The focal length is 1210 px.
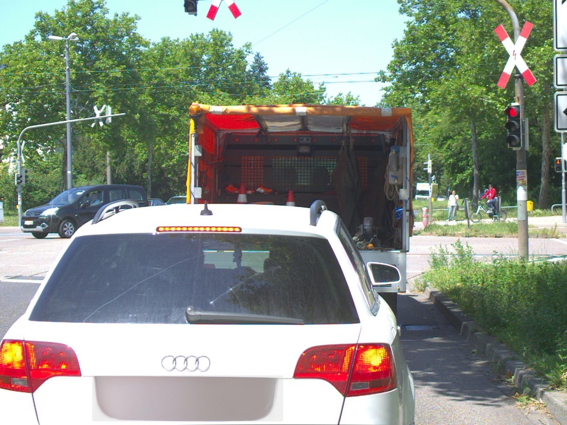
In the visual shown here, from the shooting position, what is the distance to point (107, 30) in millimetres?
77386

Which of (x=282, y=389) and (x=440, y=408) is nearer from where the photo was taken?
(x=282, y=389)

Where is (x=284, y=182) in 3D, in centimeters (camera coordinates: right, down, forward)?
(1, -37, 1506)

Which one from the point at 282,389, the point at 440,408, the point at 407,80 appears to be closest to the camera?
the point at 282,389

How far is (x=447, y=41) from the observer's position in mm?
67876

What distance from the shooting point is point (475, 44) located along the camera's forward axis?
202ft

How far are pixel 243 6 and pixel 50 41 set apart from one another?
178 feet

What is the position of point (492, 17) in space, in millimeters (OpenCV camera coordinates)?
(10512, -9773, 61113)

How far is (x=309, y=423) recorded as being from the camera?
14.0ft

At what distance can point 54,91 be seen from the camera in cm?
7284

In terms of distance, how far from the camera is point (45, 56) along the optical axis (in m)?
73.9

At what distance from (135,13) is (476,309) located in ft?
218

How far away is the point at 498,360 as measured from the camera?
10.4 metres

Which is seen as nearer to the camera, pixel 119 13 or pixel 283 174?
pixel 283 174

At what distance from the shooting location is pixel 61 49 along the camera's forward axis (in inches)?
3029

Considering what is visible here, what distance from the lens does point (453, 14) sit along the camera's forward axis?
67866 mm

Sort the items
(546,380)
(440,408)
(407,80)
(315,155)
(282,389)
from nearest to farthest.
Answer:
(282,389) → (440,408) → (546,380) → (315,155) → (407,80)

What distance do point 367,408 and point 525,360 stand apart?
232 inches

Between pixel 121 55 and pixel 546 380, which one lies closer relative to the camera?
pixel 546 380

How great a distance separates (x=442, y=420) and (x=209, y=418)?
161 inches

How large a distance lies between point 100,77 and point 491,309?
6586cm

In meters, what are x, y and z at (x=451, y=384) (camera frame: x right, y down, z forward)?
(1.34, 1.36, 9.72)

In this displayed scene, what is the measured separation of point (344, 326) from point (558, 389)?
456 centimetres
